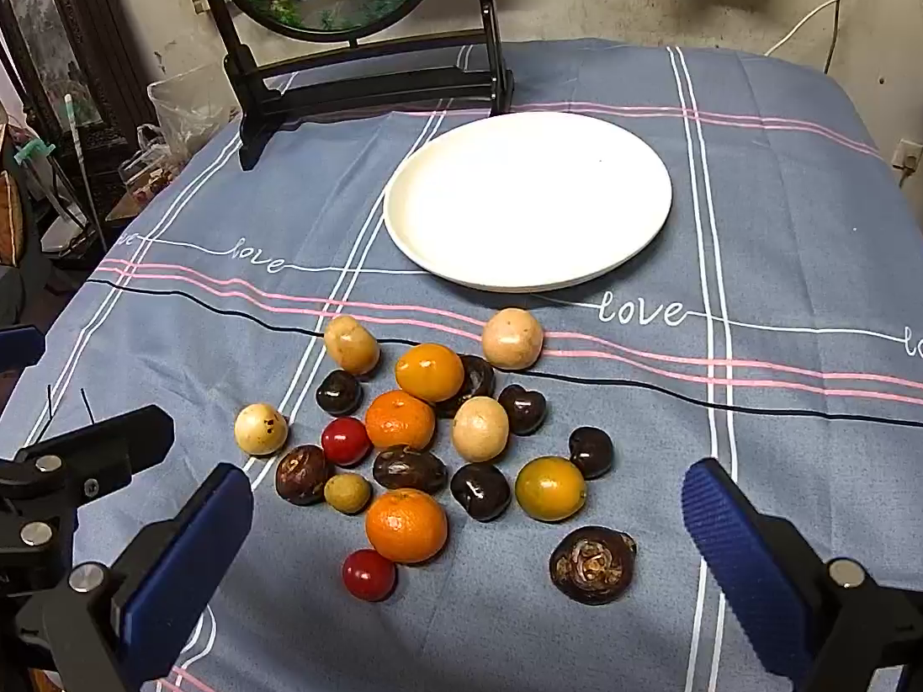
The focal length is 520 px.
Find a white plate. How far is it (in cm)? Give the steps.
Pixel: (516, 202)
Edge pixels: (383, 206), (670, 198)
Apparent size = √((670 − 383)² + (206 − 198)²) = 287 px
Actual size ≈ 25.4 cm
Distance = focal length × actual size / apparent size = 520 × 25.4 / 287 = 46.0 cm
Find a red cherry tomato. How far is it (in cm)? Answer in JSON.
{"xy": [366, 575], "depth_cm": 26.1}
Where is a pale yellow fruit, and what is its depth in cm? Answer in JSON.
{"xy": [258, 430], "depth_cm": 33.2}
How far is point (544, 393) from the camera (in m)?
0.348
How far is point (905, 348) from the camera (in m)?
0.289
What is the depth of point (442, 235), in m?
0.458
